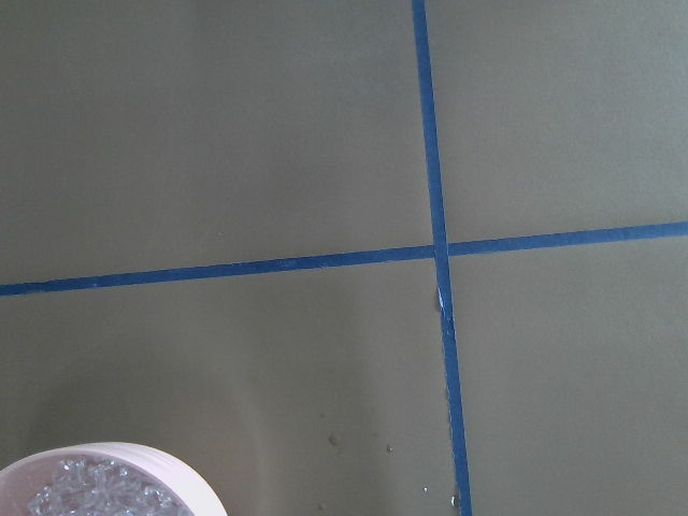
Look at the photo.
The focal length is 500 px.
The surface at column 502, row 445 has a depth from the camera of 37.8 cm.
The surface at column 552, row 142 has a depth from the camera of 38.5 cm.
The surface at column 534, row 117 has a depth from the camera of 38.7 cm.
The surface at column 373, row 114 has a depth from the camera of 40.1 cm.
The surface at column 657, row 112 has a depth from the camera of 37.7 cm.
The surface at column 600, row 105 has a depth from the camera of 38.2 cm.
